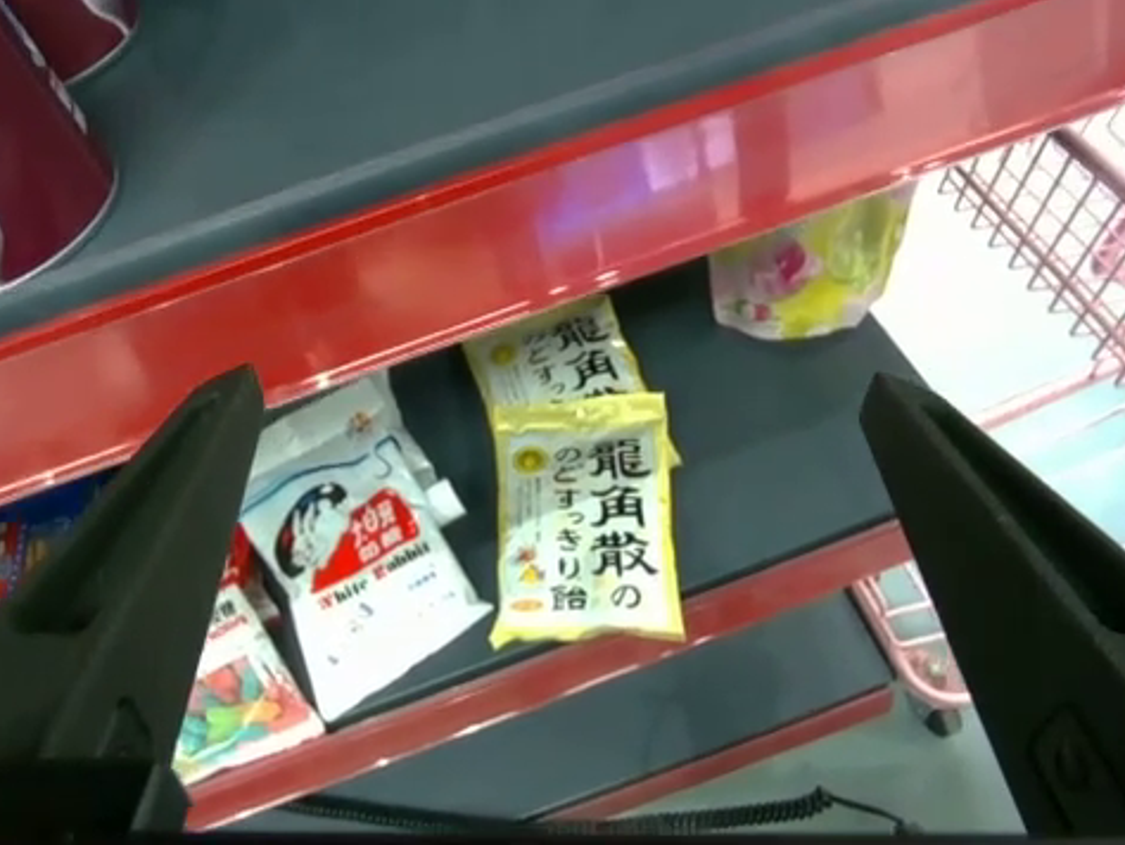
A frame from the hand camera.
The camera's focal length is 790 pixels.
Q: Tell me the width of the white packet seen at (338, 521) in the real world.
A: Somewhere near 118 mm.
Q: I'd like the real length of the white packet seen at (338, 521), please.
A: around 177 mm
